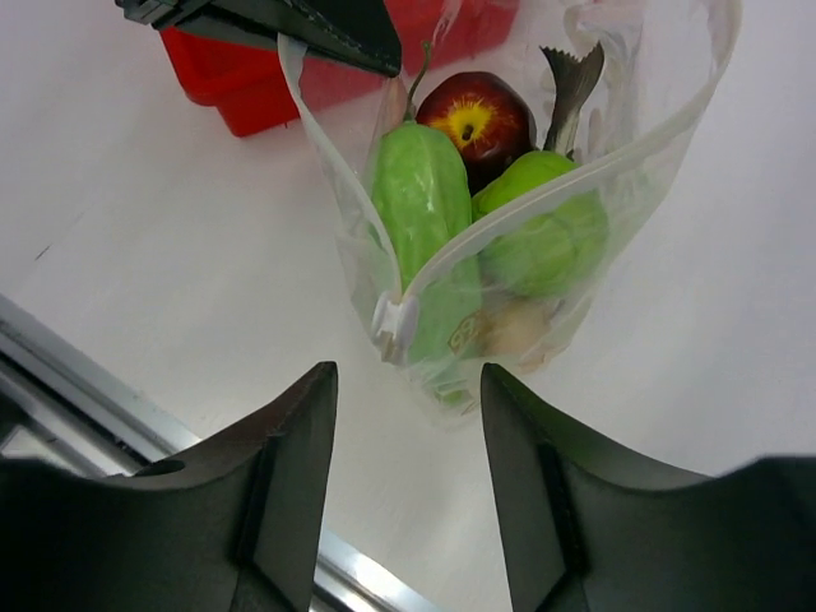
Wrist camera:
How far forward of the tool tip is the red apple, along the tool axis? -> 18.4 centimetres.
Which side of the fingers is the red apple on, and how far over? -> Right: 3.7 centimetres.
